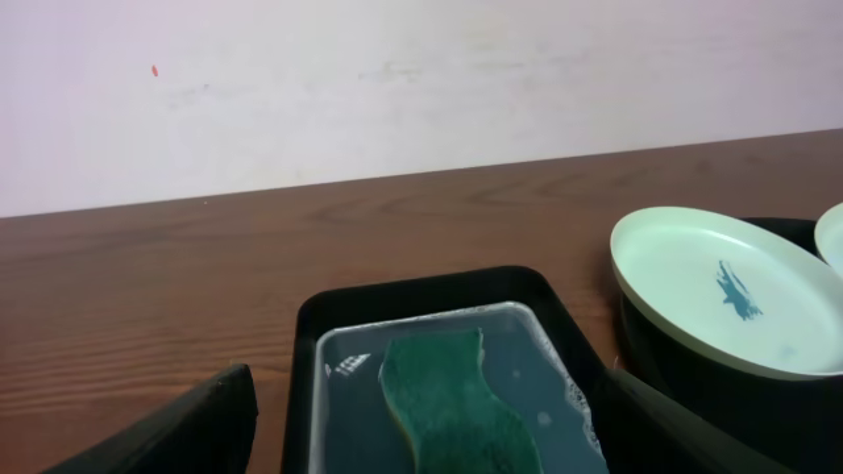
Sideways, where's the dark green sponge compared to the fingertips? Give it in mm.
23 mm right
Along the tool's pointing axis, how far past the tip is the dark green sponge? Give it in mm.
91 mm
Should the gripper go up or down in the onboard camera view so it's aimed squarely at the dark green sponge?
down
